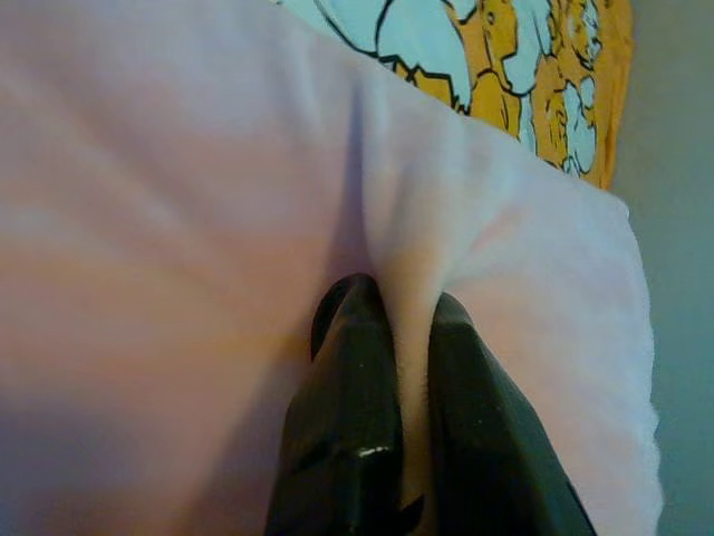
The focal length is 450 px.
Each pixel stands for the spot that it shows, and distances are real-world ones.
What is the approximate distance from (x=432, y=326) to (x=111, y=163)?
73 mm

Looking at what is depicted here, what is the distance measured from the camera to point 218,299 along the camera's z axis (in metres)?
0.097

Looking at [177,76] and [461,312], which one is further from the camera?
[177,76]

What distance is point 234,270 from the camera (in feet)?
0.325

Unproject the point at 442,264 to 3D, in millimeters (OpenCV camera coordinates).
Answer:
(17, 0, 85)

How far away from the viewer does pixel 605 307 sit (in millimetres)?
146

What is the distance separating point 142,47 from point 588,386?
0.141m

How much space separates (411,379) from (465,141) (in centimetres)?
7.4

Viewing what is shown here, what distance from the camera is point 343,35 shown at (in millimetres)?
336

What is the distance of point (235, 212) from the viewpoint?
101 mm

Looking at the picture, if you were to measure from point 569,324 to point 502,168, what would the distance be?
49 mm

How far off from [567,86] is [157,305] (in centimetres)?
83.4

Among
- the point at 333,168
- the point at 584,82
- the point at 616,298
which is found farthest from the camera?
the point at 584,82

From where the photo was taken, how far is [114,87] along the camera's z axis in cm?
9.2

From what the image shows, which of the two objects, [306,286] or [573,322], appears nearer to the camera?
[306,286]

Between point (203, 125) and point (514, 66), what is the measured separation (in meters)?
0.593

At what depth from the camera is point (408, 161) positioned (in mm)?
104

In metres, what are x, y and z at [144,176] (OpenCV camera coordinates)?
(-0.044, -0.018, 0.095)

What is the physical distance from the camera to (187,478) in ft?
0.265

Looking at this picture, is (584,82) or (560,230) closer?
(560,230)

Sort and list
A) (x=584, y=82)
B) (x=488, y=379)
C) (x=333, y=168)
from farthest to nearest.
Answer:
(x=584, y=82)
(x=333, y=168)
(x=488, y=379)

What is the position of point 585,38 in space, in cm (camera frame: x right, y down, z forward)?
(41.5, -40.3, 79.9)

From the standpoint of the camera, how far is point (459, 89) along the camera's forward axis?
0.467m
